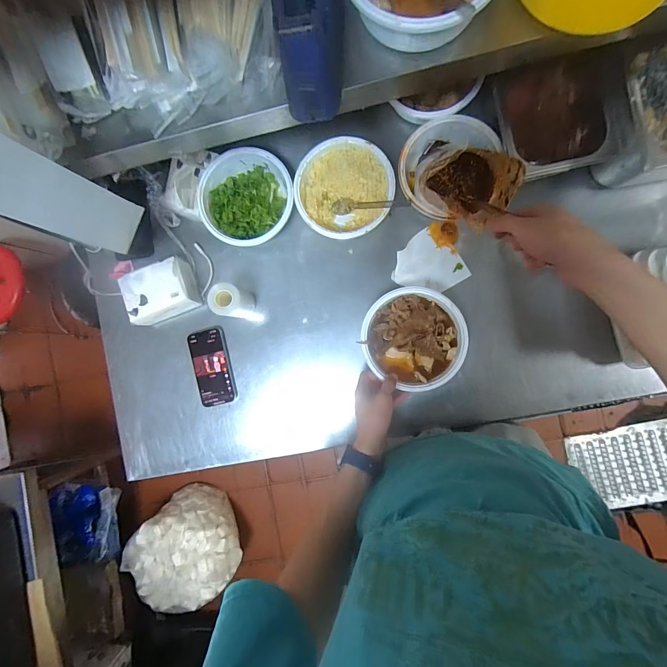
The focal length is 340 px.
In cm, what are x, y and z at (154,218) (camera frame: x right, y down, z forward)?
(-35.5, -22.8, 67.3)

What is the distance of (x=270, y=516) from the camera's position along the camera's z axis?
1.432 m

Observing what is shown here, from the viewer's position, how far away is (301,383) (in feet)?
2.122

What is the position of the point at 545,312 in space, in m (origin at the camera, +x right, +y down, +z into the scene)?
(0.371, -0.037, 0.592)

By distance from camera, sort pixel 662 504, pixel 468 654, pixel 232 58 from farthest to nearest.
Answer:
pixel 662 504 > pixel 232 58 > pixel 468 654

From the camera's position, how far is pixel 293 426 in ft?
2.129

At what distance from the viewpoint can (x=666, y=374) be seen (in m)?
0.311

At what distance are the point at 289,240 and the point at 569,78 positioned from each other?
1.775ft

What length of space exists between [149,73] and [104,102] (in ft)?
0.226

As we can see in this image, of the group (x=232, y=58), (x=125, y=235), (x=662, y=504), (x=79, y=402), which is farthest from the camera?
(x=79, y=402)

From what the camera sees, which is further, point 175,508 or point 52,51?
point 175,508

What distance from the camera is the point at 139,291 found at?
2.005ft

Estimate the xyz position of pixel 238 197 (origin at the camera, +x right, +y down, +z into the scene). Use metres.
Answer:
(-0.177, -0.253, 0.631)

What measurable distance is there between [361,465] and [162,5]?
0.627 metres

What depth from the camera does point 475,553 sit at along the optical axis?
27.6 centimetres

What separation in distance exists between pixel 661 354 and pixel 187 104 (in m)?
0.573

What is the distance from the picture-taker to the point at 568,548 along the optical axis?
273 mm

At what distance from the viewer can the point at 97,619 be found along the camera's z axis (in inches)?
51.50

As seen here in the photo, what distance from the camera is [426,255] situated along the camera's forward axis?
614 millimetres

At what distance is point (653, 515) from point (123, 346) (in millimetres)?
1853

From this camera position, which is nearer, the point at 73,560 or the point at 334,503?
the point at 334,503

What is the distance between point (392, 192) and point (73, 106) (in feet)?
1.476

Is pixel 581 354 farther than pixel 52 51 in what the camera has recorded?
Yes
